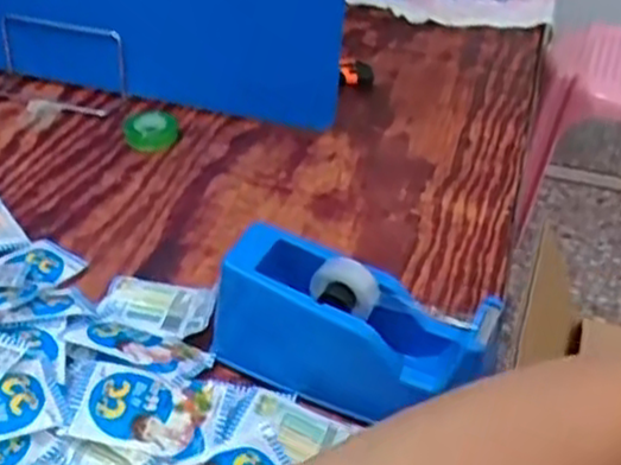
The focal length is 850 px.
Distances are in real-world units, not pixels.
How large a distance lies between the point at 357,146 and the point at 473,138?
0.148m

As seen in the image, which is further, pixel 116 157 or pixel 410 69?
pixel 410 69

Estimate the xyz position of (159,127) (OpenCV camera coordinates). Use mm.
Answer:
(-164, -114, 931)

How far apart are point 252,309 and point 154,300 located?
11.9 centimetres

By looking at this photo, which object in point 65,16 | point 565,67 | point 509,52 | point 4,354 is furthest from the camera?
point 565,67

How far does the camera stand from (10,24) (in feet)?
3.313

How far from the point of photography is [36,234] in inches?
31.26

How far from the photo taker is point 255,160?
0.912m

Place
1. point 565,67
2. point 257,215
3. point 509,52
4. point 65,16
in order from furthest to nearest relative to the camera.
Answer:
point 565,67
point 509,52
point 65,16
point 257,215

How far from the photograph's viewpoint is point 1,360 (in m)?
0.589

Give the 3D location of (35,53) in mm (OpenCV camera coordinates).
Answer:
(-330, -214, 1027)

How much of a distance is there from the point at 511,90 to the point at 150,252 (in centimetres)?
53.4

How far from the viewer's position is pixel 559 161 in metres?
2.183

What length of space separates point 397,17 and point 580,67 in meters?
0.775

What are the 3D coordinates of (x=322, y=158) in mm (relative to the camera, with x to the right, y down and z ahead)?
(13, -80, 921)

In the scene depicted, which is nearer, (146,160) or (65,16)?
(146,160)

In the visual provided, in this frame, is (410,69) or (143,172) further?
(410,69)

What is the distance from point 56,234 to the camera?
799 millimetres

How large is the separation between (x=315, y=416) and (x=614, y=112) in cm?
119.0

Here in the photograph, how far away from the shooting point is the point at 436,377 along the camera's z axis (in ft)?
1.855

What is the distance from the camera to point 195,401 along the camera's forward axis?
59.0 cm

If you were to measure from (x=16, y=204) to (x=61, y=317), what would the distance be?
0.789 ft

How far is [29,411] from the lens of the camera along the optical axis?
55.8 centimetres
